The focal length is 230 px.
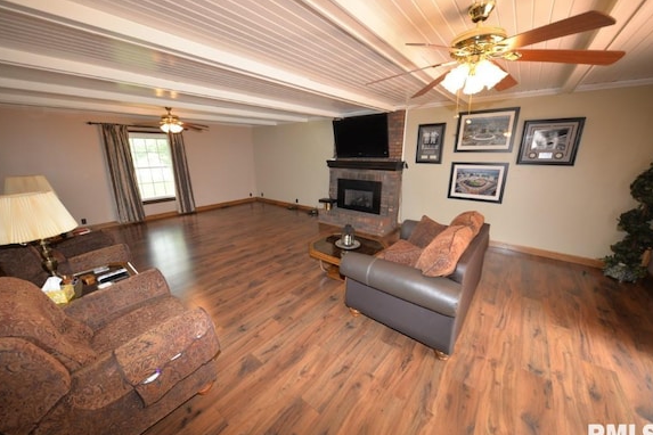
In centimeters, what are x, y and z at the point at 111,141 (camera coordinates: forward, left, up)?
(467, 451, 160)

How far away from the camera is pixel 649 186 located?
8.89 feet

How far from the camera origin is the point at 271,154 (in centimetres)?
673

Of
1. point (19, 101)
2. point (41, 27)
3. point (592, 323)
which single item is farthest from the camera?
point (19, 101)

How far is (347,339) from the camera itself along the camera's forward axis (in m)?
2.05

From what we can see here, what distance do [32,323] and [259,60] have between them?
7.65ft

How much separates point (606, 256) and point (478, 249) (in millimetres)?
2596

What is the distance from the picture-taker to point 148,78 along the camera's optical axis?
236 cm

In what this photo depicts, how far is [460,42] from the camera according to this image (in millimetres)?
1339

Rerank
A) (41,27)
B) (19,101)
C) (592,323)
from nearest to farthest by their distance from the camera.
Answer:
1. (41,27)
2. (592,323)
3. (19,101)

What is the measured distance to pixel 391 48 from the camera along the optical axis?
5.84 feet

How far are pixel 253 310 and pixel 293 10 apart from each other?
2.52 m

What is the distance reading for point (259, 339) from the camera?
2.04 meters

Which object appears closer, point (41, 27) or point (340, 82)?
point (41, 27)

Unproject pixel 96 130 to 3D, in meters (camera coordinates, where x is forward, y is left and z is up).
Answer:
(4.60, 4.76, 1.81)

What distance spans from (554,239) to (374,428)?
384cm

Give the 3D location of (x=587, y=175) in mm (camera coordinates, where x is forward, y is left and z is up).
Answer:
(3190, -3470, 566)

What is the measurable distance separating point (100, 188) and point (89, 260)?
12.5ft

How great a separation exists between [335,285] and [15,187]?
3592 mm

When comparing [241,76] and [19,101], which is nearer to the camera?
[241,76]

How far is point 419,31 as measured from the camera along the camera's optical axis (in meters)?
1.74

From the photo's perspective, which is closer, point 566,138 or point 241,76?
point 241,76

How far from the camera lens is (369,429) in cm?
141
